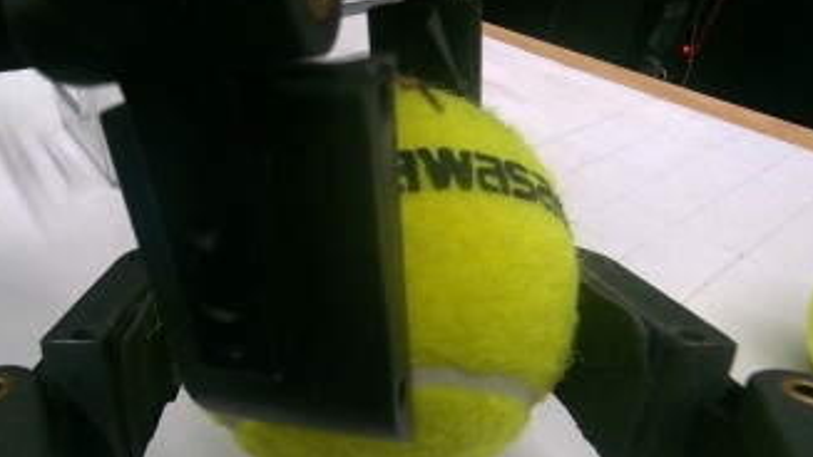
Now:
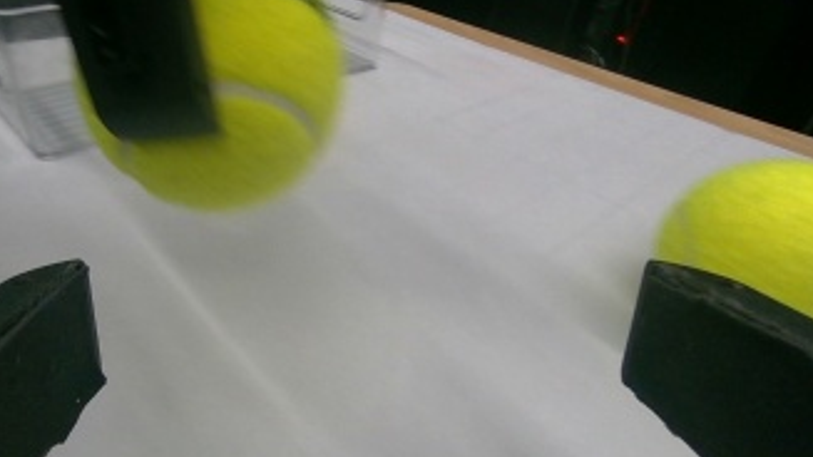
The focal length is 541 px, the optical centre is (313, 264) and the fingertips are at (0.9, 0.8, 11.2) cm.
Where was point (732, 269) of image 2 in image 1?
out of view
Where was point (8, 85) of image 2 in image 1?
[86, 112]
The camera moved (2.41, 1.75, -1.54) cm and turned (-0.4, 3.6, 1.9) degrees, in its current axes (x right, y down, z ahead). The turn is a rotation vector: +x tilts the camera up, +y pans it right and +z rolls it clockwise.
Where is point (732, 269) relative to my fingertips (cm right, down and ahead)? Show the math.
Same point in image 1: out of view, so can't triangulate
Depth by eye ≈ 17.0 cm
Right of the camera = (x - centre x) × depth / focal length = (732 - 313) × 17.0 / 541 = 13.2 cm
Down from the camera = (y - centre y) × depth / focal length = (269 - 264) × 17.0 / 541 = 0.2 cm
Offset = (right, down, depth) - fingertips = (13.2, 0.2, 17.0) - (0.9, 0.8, 11.2) = (12.3, -0.6, 5.8) cm
Between the fingers? no
